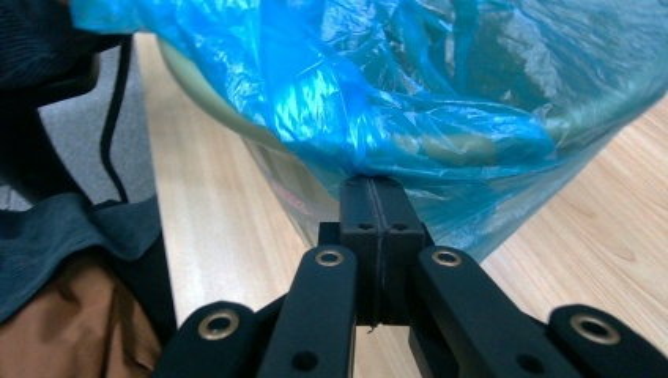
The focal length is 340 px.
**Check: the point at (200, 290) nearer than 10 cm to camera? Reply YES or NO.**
NO

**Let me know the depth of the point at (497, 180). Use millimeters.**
Approximately 110 mm.

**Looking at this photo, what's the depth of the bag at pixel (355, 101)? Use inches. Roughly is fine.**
4 in.

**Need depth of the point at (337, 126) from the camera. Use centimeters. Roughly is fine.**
Looks like 10 cm.

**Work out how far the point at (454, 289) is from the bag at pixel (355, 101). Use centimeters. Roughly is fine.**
Roughly 7 cm in a straight line.

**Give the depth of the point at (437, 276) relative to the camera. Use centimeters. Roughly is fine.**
Looks like 7 cm.

